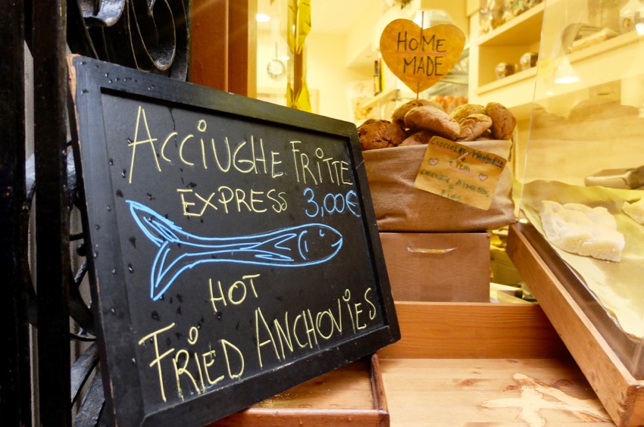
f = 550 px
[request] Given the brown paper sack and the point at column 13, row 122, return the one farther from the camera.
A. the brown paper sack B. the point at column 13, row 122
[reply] A
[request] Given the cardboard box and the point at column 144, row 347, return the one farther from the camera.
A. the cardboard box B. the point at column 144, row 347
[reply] A
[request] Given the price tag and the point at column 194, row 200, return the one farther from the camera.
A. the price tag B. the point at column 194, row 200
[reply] A
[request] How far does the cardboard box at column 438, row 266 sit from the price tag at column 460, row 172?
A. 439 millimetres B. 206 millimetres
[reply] B
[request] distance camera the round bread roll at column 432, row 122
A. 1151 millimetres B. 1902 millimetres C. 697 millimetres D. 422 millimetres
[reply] A
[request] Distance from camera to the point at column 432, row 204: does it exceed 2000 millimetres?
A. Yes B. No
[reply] B
